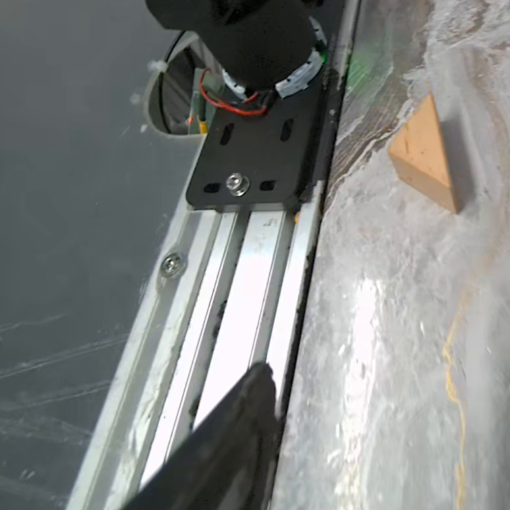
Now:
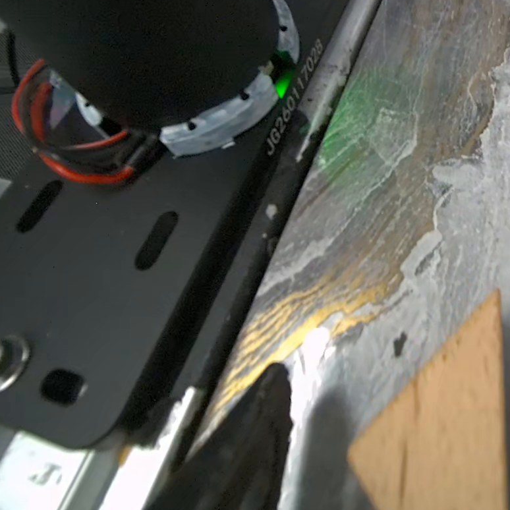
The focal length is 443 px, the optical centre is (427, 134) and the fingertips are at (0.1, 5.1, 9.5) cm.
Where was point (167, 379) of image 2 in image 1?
[309, 177]
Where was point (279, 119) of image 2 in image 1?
[324, 73]
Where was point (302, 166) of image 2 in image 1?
[340, 91]
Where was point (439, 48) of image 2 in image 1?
[395, 23]
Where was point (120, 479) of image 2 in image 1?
[299, 216]
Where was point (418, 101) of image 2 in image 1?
[389, 49]
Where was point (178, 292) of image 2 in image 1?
[304, 143]
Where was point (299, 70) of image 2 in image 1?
[328, 49]
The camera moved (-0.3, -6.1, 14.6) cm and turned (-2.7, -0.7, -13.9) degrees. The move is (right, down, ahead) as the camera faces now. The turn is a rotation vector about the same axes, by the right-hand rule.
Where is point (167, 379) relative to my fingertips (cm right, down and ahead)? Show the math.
Match in image 1: (309, 177)
Lens distortion: small
Without the rotation = (309, 177) rotated by (2.7, 0.7, 13.9) degrees = (311, 127)
Shift in y = 127 - 379 = -252 px
Pixels from centre = 127 - 134 = -7 px
Depth = (focal length × move down - pixels from centre × move ahead) / shift = (443 × (-6.1) - (-7) × 14.6) / (-252) = (-2702.3 - (-102.2)) / (-252) = -2600.1 / (-252) = 10.3 cm
Right of the camera ≈ -6.1 cm
Down from the camera ≈ 5.3 cm
Offset = (right, down, depth) - fingertips = (-6.1, 5.3, 10.3) - (0.1, 5.1, 9.5) = (-6.2, 0.2, 0.8) cm
Between the fingers? no
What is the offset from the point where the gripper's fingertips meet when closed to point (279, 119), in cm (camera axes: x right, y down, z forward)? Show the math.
Match in image 1: (324, 73)
Lens distortion: small, but non-square pixels can throw off triangulation
Depth ≈ 14.2 cm
Right of the camera = (x - centre x) × depth / focal length = (279 - 427) × 14.2 / 443 = -4.7 cm
Down from the camera = (y - centre y) × depth / focal length = (119 - 134) × 14.2 / 443 = -0.5 cm
Offset = (right, down, depth) - fingertips = (-4.7, -0.5, 14.2) - (0.1, 5.1, 9.5) = (-4.8, -5.6, 4.7) cm
Between the fingers? no
